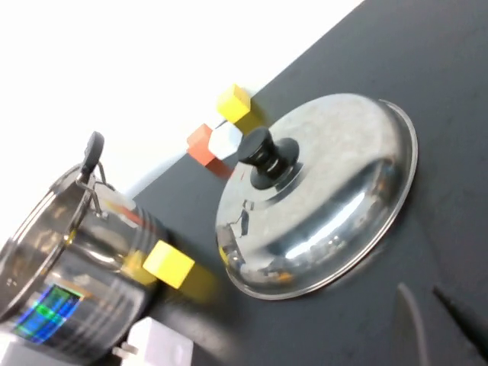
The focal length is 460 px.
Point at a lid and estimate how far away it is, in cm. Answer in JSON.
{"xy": [328, 206], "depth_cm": 37.2}
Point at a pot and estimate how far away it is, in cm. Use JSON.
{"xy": [69, 290], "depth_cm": 47.9}
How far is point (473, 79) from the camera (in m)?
0.393
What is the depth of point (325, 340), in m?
0.344
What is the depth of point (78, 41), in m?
0.636
